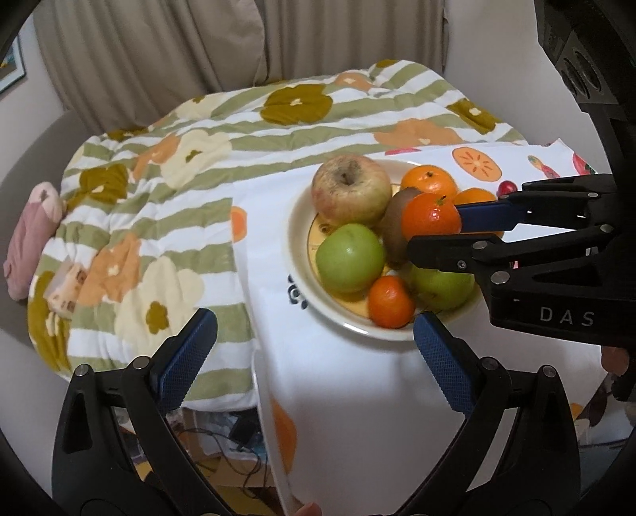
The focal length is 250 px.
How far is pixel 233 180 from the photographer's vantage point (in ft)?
1.985

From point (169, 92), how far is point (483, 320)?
4.577ft

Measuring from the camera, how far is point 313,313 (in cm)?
19.7

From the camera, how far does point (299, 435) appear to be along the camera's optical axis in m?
0.139

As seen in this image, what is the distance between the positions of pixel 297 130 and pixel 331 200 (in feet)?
1.968

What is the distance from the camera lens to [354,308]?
0.189 m

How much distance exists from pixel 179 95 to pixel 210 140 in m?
0.542

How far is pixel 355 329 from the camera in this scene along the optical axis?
0.155m

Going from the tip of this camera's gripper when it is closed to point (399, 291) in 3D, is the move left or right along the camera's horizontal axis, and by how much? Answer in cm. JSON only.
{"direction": "right", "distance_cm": 5.8}

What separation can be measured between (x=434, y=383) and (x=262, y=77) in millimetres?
1190

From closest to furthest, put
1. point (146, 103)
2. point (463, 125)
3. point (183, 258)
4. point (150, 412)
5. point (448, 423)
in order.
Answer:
point (150, 412) → point (448, 423) → point (183, 258) → point (463, 125) → point (146, 103)

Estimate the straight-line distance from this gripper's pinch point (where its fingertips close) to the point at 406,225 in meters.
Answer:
0.070

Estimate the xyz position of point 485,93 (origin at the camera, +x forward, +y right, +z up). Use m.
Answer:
(0.835, 0.855, 0.751)

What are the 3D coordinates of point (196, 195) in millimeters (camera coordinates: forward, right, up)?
(591, -318, 127)

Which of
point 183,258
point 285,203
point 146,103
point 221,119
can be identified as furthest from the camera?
point 146,103

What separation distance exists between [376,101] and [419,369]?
0.796m

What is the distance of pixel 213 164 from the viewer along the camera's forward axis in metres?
0.636

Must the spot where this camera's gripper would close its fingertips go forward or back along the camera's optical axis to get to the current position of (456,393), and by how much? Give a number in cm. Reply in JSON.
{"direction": "back", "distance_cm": 6.6}

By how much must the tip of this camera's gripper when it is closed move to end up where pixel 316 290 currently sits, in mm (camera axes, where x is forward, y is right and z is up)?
(54, 1, -2)

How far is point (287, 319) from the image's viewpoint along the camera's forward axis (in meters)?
0.195

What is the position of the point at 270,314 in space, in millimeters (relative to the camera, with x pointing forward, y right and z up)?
(198, -39, -60)

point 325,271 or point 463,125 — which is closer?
point 325,271

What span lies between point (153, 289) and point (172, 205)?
258 mm

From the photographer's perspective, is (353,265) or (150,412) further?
(353,265)

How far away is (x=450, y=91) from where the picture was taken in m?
0.781

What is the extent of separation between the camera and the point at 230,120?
768 millimetres

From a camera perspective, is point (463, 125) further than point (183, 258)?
Yes
